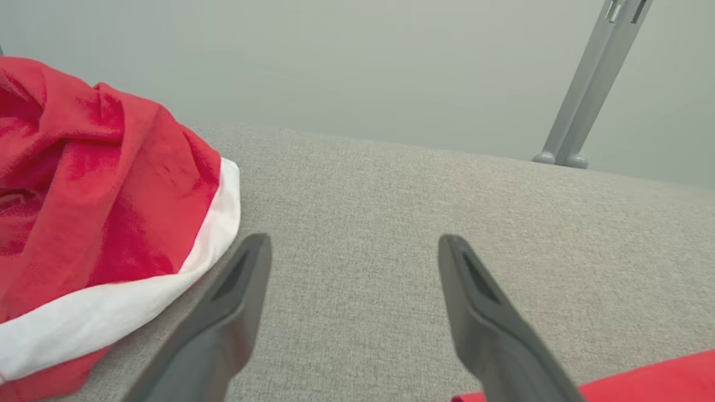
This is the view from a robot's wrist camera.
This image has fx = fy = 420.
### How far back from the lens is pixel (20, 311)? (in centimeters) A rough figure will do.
Around 17 centimeters.

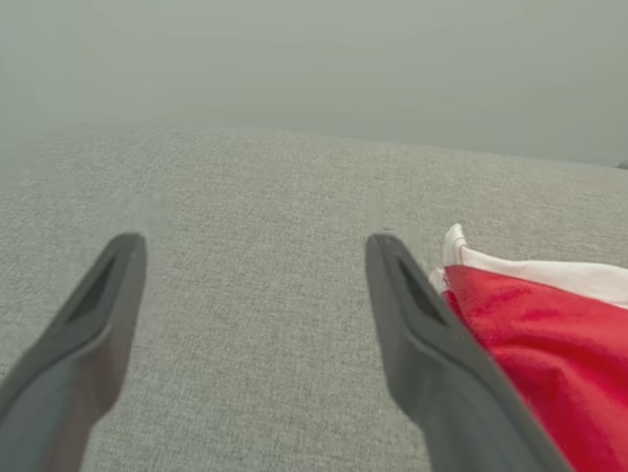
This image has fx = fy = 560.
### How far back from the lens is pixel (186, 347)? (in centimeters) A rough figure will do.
Around 24 centimeters.

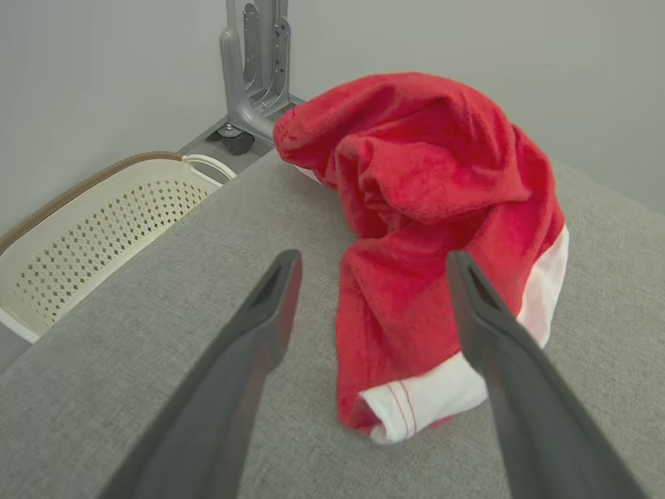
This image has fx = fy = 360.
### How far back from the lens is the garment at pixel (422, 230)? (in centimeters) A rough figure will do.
Around 18 centimeters.

